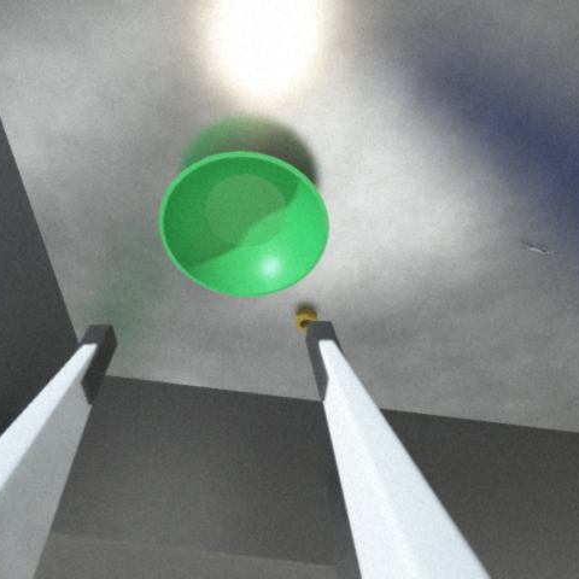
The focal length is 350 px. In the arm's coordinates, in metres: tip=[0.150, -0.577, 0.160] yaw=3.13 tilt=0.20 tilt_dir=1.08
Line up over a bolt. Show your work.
Bolt: at (537, 249)
Going straight down, the gripper lands at: (240, 168)
Error right in the image ≈ 0.220 m
Error up in the image ≈ -0.058 m
Image right, in the arm's axes = (cos(yaw), sin(yaw)) = (cos(3.13), sin(3.13)) = (-1.000, 0.012)
Image up, in the arm's axes = (-sin(yaw), cos(yaw)) = (-0.012, -1.000)
Move = error right × image right + error up × image up = 0.220 × (-1.000, 0.012) + (-0.058) × (-0.012, -1.000) = (-0.219, 0.061) m
Target = tip + move = (0.150, -0.577) + (-0.219, 0.061) = (-0.069, -0.516) m
Distance to move = √((-0.219)² + 0.061²) = 0.227 m
Lined up to begin with (within 0.02 m)? 0.227 ≥ 0.02, so no
